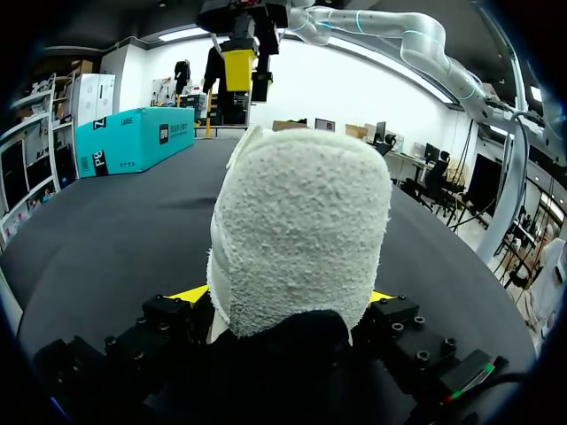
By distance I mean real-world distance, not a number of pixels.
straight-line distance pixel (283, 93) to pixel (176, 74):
173 centimetres.
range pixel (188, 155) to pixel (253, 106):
269 centimetres.
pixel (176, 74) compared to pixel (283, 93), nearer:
Pixel (176, 74).
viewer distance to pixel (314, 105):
274 centimetres.
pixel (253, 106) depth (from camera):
265 centimetres.
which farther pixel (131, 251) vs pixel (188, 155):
Pixel (188, 155).
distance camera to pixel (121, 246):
14 centimetres.
